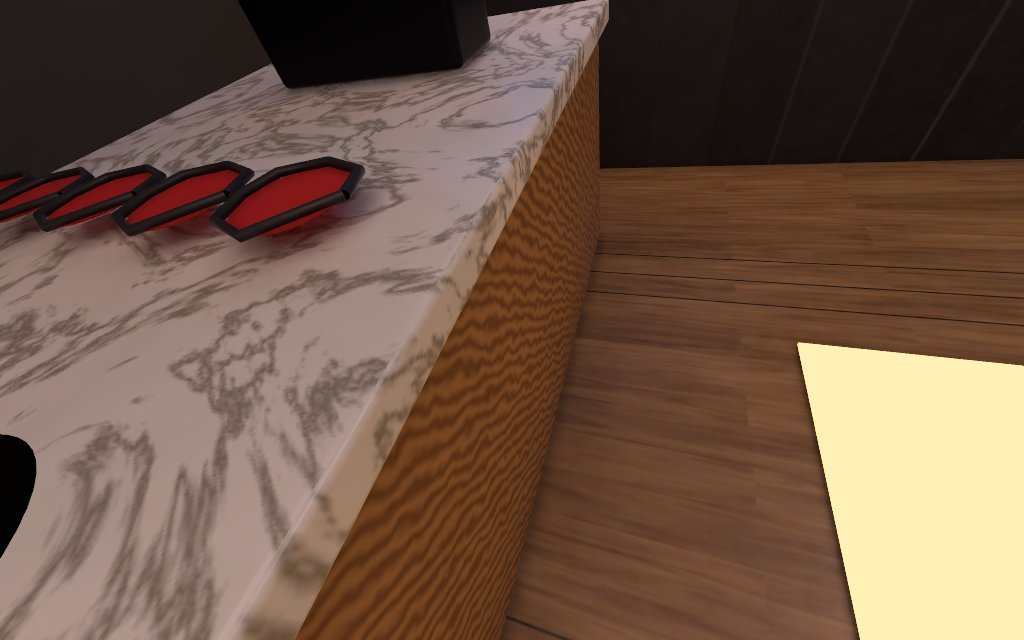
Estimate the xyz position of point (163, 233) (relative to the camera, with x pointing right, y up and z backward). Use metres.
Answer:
(-0.574, 0.142, -0.626)

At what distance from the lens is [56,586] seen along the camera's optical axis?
10.46 inches

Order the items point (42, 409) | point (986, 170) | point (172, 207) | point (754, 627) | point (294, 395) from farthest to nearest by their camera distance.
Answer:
point (986, 170) > point (754, 627) > point (172, 207) > point (42, 409) > point (294, 395)

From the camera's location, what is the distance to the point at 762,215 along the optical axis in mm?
1785

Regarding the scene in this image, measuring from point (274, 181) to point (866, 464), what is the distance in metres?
1.508

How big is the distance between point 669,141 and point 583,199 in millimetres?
1117

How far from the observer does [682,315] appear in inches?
58.19

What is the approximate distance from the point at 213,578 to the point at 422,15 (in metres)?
1.094

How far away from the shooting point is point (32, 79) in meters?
1.423

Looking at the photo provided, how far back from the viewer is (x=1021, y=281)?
1319 millimetres

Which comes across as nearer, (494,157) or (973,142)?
(494,157)

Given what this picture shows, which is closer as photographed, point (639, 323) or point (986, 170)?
point (639, 323)

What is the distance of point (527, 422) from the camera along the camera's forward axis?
3.099ft

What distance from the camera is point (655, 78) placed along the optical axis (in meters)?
1.907

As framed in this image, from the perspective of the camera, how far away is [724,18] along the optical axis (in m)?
1.668

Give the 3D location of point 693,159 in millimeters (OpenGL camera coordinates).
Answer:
(1022, 904, -2140)

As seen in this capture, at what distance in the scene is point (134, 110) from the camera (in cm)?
170.6

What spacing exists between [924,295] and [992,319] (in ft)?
0.570

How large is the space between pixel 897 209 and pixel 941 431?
3.677ft

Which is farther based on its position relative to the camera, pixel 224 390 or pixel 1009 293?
pixel 1009 293

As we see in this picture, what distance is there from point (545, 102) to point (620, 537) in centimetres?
106.6

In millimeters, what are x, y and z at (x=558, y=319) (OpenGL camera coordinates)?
(143, 2, -1168)

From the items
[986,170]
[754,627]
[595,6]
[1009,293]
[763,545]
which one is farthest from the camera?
[986,170]
